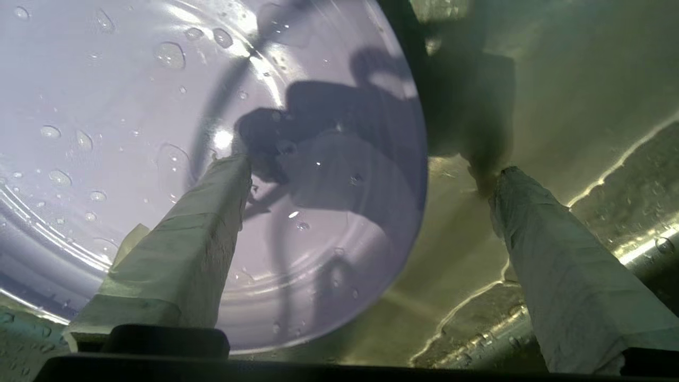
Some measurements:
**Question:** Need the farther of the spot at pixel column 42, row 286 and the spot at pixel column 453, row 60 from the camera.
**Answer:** The spot at pixel column 42, row 286.

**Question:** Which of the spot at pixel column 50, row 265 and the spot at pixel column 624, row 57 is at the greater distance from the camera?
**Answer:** The spot at pixel column 50, row 265.

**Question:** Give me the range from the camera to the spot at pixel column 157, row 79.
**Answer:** About 12.5 centimetres.

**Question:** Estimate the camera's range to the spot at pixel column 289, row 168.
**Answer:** About 14.0 centimetres.

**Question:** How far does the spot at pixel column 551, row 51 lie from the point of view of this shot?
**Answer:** About 13.0 centimetres.

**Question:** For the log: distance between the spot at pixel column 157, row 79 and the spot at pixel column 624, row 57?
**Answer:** About 17.7 centimetres.

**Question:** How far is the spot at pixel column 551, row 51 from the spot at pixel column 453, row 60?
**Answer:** About 3.8 centimetres.

